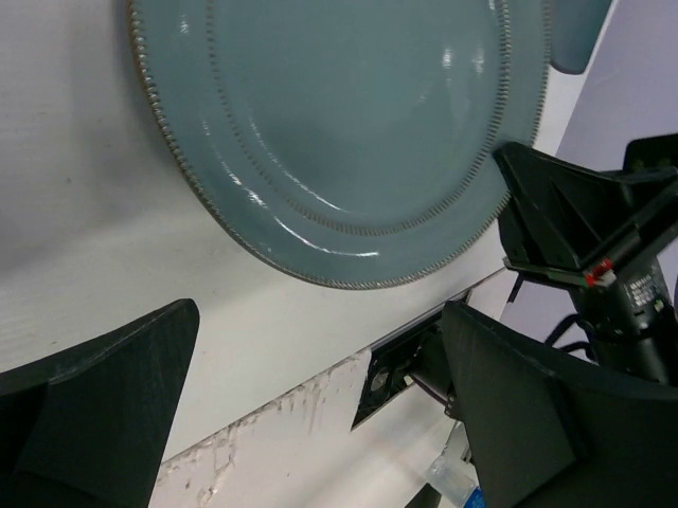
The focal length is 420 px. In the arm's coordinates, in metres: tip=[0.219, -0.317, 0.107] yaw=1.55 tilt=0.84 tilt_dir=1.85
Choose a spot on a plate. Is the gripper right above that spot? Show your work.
Plate: pixel (333, 127)
Going straight down, the gripper lands at: (191, 220)
Error right in the image: about 0.065 m
Error up in the image: about 0.034 m
Image right, in the arm's axes = (cos(yaw), sin(yaw)) = (cos(1.55), sin(1.55)) = (0.021, 1.000)
Image up, in the arm's axes = (-sin(yaw), cos(yaw)) = (-1.000, 0.021)
Move = error right * image right + error up * image up = 0.065 * (0.021, 1.000) + 0.034 * (-1.000, 0.021) = (-0.033, 0.066) m
Target = tip + move = (0.219, -0.317) + (-0.033, 0.066) = (0.186, -0.251) m
Length of the move = sqrt((-0.033)^2 + 0.066^2) = 0.074 m
Lined up (within 0.02 m)? 0.074 >= 0.02, so no
